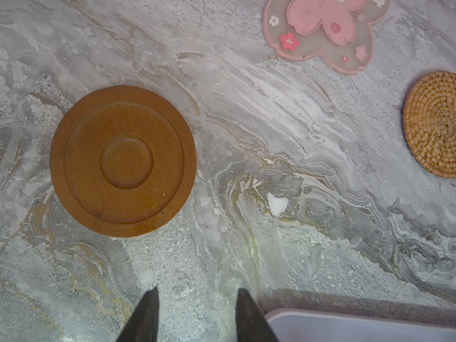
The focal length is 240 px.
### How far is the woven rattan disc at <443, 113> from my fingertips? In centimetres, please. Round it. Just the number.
32

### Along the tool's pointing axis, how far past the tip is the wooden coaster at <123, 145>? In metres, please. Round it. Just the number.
0.11

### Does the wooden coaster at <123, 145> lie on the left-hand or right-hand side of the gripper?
left

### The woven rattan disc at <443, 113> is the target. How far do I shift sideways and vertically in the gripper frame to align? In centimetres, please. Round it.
right 26, up 2

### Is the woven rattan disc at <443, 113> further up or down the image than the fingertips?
up

